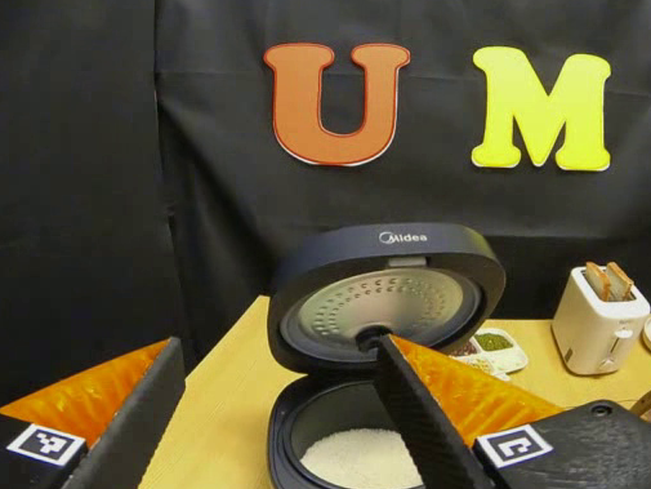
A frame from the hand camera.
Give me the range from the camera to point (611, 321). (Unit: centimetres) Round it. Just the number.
51
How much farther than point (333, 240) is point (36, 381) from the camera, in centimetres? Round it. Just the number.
36
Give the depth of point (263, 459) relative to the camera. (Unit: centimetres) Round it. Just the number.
47
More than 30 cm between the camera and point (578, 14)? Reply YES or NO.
YES
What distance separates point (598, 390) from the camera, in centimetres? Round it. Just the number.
53
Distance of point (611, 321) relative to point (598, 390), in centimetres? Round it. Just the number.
14
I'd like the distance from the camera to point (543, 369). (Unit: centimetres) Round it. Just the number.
62
